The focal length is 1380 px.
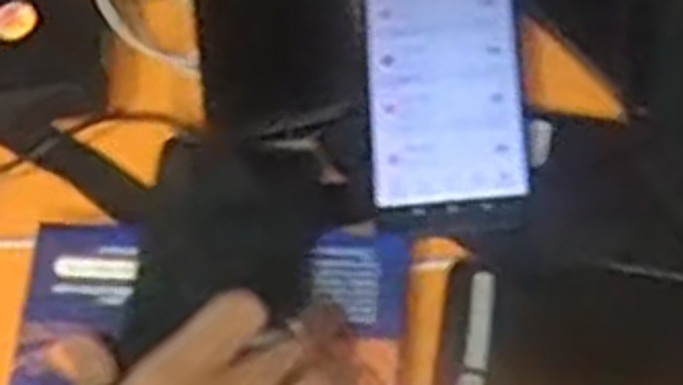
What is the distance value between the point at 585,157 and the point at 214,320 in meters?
0.201

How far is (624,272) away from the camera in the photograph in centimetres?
64.9

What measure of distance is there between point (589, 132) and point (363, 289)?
0.134 m

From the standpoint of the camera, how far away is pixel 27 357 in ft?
2.109

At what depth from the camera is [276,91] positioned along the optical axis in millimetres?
688

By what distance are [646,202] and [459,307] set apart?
0.336ft

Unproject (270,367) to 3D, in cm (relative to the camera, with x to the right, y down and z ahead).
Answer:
(-2.9, 7.1, 56.4)

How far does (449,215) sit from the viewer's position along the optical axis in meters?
0.659

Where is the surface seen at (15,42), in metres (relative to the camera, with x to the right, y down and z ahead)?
(-0.157, -0.072, 0.684)

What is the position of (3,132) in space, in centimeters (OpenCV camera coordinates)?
(-16.8, -3.0, 70.5)

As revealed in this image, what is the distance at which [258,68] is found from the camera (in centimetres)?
69.2

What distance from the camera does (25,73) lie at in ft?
2.305

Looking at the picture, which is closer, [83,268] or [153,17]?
[83,268]

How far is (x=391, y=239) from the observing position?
653 millimetres

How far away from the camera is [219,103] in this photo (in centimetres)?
69.4

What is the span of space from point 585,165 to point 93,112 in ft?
0.814

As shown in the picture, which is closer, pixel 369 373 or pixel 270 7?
pixel 369 373

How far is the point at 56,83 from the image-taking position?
27.77 inches

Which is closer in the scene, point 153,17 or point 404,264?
point 404,264

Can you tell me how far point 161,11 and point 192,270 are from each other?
0.465ft

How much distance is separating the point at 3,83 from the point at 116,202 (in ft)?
0.271
